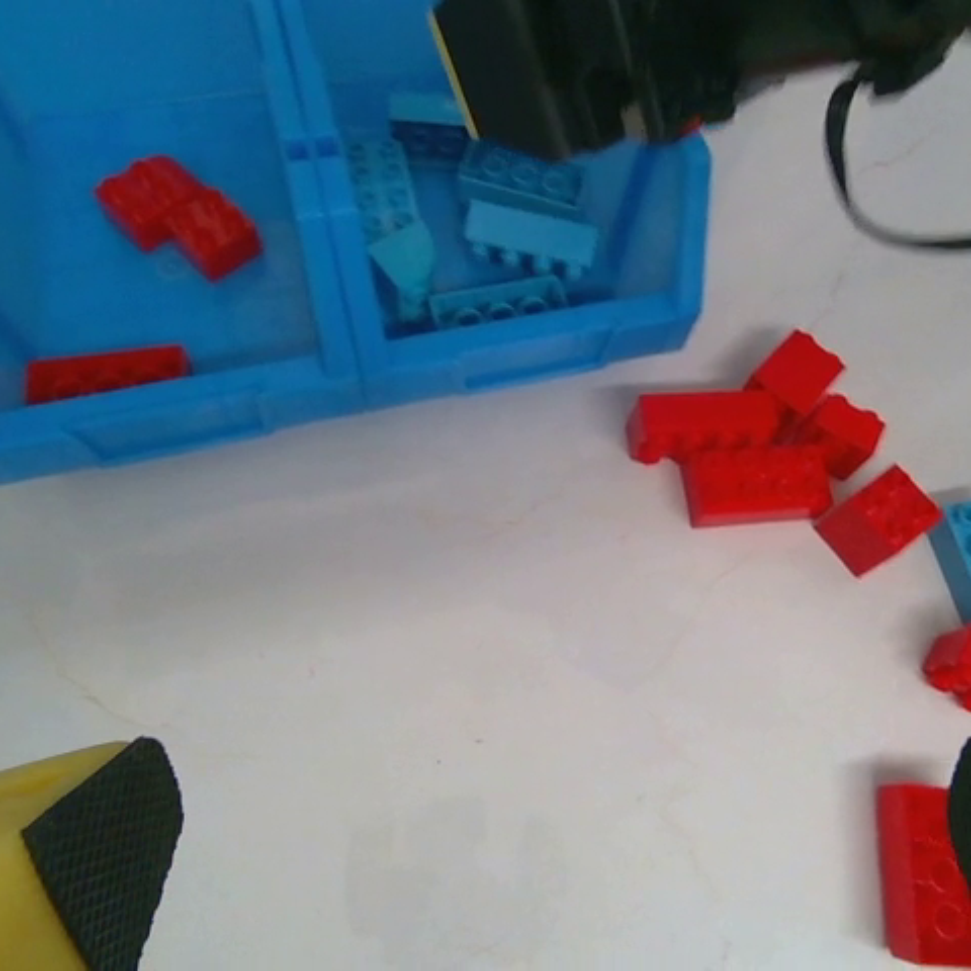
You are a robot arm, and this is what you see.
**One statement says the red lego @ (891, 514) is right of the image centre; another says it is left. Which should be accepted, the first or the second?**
the first

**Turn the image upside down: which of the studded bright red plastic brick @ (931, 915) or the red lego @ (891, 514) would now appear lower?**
the red lego

